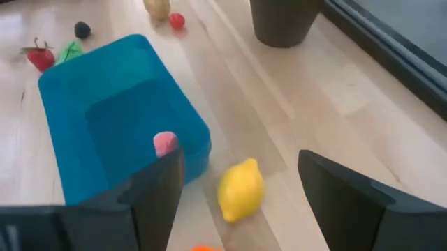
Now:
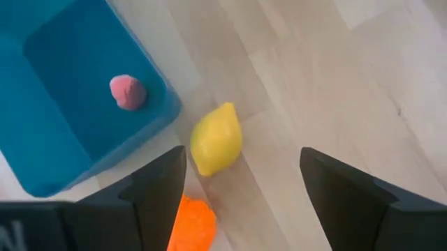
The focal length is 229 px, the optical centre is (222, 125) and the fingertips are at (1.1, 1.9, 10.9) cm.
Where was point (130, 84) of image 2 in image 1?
[171, 138]
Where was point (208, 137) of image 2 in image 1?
[234, 184]
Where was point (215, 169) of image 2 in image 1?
[239, 215]
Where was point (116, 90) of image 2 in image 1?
[158, 143]
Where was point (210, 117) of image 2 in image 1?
[236, 168]
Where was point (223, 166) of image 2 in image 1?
[244, 215]
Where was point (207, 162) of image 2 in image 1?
[231, 206]
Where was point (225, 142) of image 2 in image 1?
[249, 189]
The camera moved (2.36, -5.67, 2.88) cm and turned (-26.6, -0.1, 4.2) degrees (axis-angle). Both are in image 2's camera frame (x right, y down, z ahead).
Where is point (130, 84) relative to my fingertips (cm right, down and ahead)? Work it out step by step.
Match in image 1: (171, 138)
Lens distortion: small
With the camera's turn undone = (171, 138) rotated by (26.6, 0.1, -4.2) degrees = (164, 31)
Shift in y = 31 - 84 = -53 px
Pixels from centre = 31 - 125 = -94 px
Depth = (focal length * move down - pixels from centre * move ahead) / shift = (229 * (-5.67) - (-94) * 2.88) / (-53) = (-1298.43 - (-270.72)) / (-53) = -1027.71 / (-53) = 19.4 cm
Right of the camera = (x - centre x) * depth / focal length = (130 - 222) * 19.4 / 229 = -7.8 cm
Down from the camera = (y - centre y) * depth / focal length = (84 - 125) * 19.4 / 229 = -3.5 cm
From the fingertips = (right, down, depth) - fingertips = (-7.8, -3.5, 19.4) - (1.1, 1.9, 10.9) = (-8.9, -5.4, 8.5) cm
If I closed now, would that point be between the fingertips? no
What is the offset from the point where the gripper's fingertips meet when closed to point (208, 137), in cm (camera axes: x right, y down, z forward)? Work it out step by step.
Match in image 1: (234, 184)
Lens distortion: small
With the camera's turn undone = (234, 184) rotated by (26.6, 0.1, -4.2) degrees = (235, 75)
Shift in y = 75 - 137 = -62 px
Pixels from centre = 75 - 125 = -50 px
Depth = (focal length * move down - pixels from centre * move ahead) / shift = (229 * (-5.67) - (-50) * 2.88) / (-62) = (-1298.43 - (-144)) / (-62) = -1154.43 / (-62) = 18.6 cm
Right of the camera = (x - centre x) * depth / focal length = (208 - 222) * 18.6 / 229 = -1.1 cm
Down from the camera = (y - centre y) * depth / focal length = (137 - 125) * 18.6 / 229 = 1.0 cm
From the fingertips = (right, down, depth) - fingertips = (-1.1, 1.0, 18.6) - (1.1, 1.9, 10.9) = (-2.2, -0.9, 7.7) cm
If I closed now, would that point be between the fingertips? no
